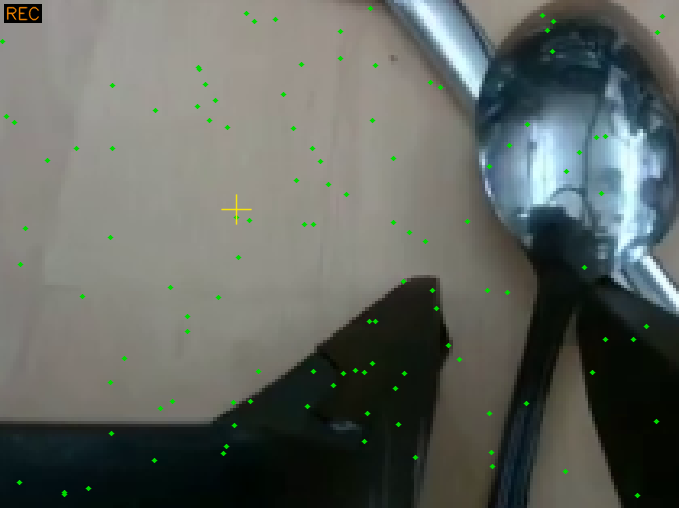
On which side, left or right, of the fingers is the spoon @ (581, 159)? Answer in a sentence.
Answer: To line up with the spoon @ (581, 159), the gripper must shift right.
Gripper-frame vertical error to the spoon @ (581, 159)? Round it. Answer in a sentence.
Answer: The up/down move of the end effector in its own frame that lines it up with the spoon @ (581, 159) is 0.03 meters up.
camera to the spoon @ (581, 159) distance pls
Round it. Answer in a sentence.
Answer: The spoon @ (581, 159) is at a depth of 0.10 meters.
